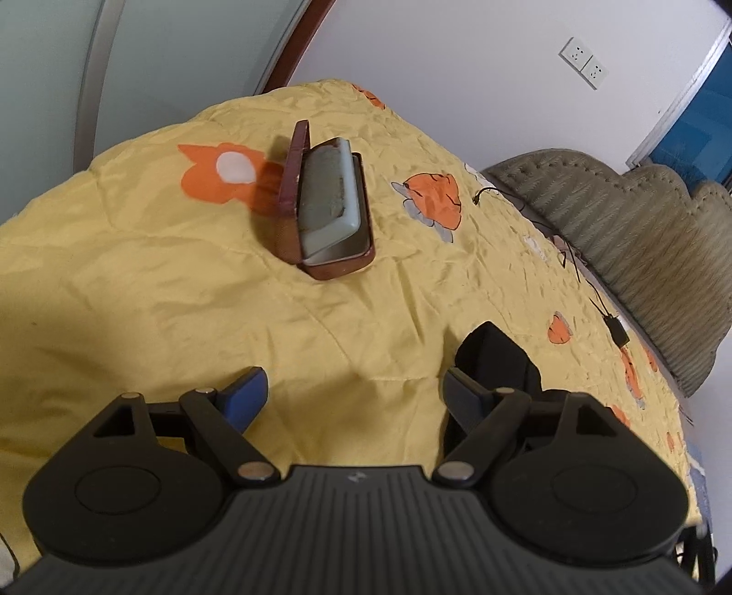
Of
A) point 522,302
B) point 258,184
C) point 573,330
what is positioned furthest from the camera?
point 573,330

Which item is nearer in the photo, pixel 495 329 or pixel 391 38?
pixel 495 329

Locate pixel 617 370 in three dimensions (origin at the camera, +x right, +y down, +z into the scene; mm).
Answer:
(493, 155, 492)

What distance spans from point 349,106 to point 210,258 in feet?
1.466

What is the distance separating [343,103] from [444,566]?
585mm

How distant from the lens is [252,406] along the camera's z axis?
0.390 feet

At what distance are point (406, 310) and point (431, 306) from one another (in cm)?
2.9

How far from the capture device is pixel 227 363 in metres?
0.143

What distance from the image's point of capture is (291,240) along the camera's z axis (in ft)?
0.645

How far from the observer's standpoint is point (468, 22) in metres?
0.758

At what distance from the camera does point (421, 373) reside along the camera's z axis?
0.211 m

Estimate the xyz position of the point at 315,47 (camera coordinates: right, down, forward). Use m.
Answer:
(-0.142, -0.788, 0.897)

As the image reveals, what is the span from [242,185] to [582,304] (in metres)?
0.629

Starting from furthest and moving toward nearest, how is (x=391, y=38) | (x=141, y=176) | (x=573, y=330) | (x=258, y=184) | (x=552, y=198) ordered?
(x=552, y=198), (x=391, y=38), (x=573, y=330), (x=258, y=184), (x=141, y=176)

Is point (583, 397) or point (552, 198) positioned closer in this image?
point (583, 397)

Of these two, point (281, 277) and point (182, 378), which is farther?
point (281, 277)

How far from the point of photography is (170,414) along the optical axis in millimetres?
82

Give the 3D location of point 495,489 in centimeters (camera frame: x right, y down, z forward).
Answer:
(2.6, 3.8, 5.2)

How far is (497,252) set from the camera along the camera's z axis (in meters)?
0.443

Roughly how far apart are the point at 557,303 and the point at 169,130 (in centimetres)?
56.0

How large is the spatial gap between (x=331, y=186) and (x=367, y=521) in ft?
0.703

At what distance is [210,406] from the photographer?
85 millimetres

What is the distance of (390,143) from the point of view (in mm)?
474
